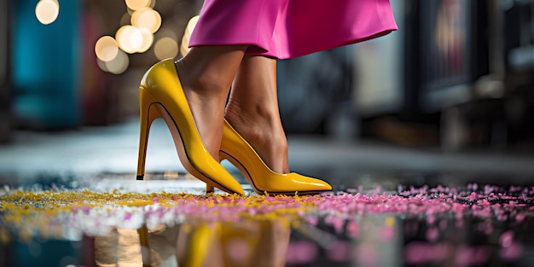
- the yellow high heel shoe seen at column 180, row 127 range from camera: 1.42 m.
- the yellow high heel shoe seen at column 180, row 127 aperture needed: 0.09 m.
